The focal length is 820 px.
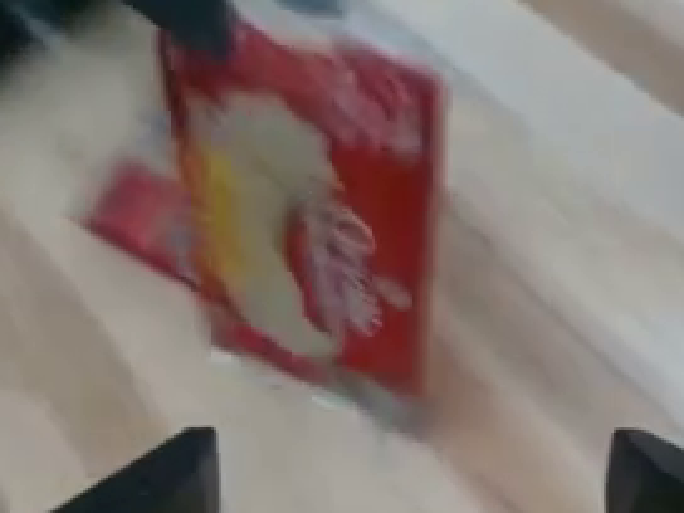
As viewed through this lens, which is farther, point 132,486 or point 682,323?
point 682,323

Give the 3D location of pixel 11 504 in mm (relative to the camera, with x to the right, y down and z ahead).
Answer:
(-164, 123, 391)

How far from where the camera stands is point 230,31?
0.261 meters

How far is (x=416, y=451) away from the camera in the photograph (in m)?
0.324

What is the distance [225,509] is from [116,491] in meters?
0.276

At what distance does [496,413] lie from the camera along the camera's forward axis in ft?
1.052

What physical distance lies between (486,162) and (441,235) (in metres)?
0.041

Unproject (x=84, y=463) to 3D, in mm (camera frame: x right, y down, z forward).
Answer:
(-126, 101, 386)

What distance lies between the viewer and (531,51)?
0.397m

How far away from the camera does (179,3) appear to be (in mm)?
260

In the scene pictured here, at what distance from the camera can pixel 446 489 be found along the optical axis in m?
0.313

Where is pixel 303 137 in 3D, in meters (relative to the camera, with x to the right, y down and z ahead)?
(-0.013, -0.038, 0.267)

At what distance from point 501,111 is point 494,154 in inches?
0.91

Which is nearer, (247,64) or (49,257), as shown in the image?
(247,64)

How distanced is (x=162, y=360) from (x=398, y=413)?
0.129 meters

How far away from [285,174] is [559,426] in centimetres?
14.2

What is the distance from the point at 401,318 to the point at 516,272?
7.7 centimetres

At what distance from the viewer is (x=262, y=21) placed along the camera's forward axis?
472 millimetres

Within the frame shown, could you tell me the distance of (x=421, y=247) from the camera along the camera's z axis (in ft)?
0.893

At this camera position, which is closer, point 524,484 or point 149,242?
point 524,484

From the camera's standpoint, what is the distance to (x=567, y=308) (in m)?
0.330

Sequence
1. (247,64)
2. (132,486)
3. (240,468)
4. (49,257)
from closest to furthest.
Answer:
(132,486), (247,64), (240,468), (49,257)

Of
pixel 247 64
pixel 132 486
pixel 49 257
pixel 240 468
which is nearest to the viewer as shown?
pixel 132 486
